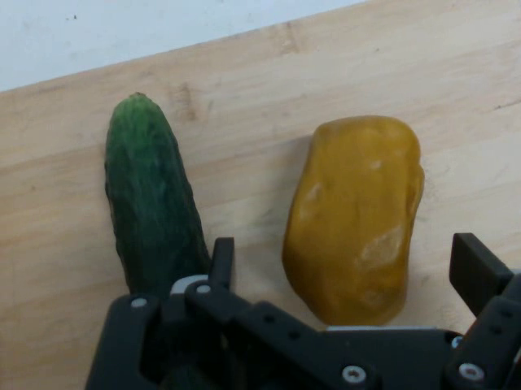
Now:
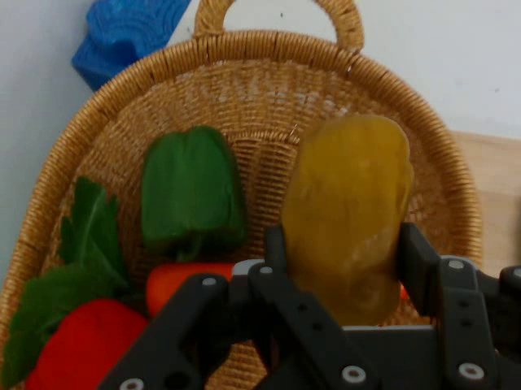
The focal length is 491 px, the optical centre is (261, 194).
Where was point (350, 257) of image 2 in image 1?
moved
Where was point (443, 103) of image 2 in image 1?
[11, 58]
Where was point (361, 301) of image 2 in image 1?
moved
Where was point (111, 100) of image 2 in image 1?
out of view
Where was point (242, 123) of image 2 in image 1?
out of view
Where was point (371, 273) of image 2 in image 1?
moved
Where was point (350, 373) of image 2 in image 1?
on the gripper
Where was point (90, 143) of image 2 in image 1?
out of view
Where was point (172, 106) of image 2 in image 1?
out of view
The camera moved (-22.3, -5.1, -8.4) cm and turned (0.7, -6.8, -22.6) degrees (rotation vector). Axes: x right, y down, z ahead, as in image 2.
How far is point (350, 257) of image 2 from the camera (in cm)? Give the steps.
Same point in image 1: it moved, so can't triangulate
Depth by eye ≈ 17.2 cm
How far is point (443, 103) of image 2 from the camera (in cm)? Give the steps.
Same point in image 1: (11, 58)
Lens distortion: small
Corrected for the turn = (11, 58) rotated by (-0.7, 6.8, 22.6) degrees = (145, 0)
Shift in x = 145 - 443 = -298 px
Pixels from centre = 145 - 261 = -116 px
Depth = (focal length * move right - pixels from centre * move ahead) / shift = (491 * (-22.3) - (-116) * (-8.4)) / (-298) = (-10949.3 - 974.4) / (-298) = -11923.7 / (-298) = 40.0 cm
